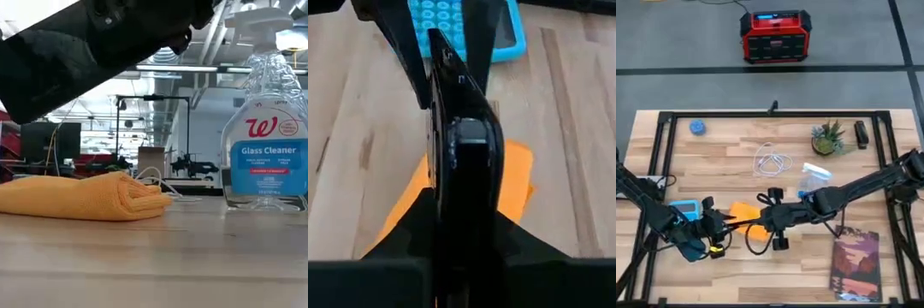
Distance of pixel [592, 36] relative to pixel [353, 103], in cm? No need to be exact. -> About 35 cm.
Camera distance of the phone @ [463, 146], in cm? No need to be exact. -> Roughly 6 cm from the viewpoint.
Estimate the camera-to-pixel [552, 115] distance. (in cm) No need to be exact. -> 34 cm or so.
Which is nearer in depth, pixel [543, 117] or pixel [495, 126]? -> Pixel [495, 126] is closest.
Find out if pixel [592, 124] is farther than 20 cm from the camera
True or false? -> True.
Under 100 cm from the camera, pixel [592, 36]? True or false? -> True.
